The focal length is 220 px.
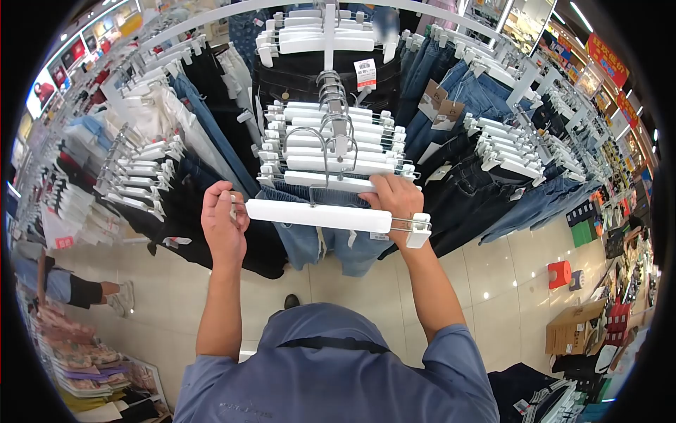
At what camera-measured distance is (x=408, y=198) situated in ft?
1.064

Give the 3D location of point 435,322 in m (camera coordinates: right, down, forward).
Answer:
(0.184, 0.194, 0.329)

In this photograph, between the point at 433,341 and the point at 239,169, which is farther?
the point at 239,169

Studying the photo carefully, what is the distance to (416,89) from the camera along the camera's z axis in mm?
710

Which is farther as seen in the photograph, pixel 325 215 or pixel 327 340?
pixel 327 340

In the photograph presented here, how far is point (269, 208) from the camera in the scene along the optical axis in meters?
0.285

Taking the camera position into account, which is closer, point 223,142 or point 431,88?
point 431,88

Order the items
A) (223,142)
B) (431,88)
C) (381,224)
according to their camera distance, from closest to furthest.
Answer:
(381,224) → (431,88) → (223,142)

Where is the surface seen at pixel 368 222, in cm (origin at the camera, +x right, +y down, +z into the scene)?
(4.3, 0.8, 27.2)

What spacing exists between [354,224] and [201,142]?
19.91 inches

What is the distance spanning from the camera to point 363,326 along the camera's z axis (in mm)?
423

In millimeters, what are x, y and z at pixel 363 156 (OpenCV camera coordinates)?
(54, -114, 396)

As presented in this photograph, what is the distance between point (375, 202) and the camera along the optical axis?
365 millimetres

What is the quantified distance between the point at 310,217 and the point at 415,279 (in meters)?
0.220

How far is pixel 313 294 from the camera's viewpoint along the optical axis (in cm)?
137.9

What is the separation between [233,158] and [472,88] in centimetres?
80.3

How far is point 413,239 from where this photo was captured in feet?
0.891

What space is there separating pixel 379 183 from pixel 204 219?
0.280m

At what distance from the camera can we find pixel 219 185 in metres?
0.290

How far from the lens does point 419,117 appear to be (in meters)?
0.656

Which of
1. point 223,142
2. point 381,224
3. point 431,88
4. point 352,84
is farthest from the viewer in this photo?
point 223,142

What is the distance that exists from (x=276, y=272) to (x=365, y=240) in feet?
2.960

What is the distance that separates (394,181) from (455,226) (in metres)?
0.660
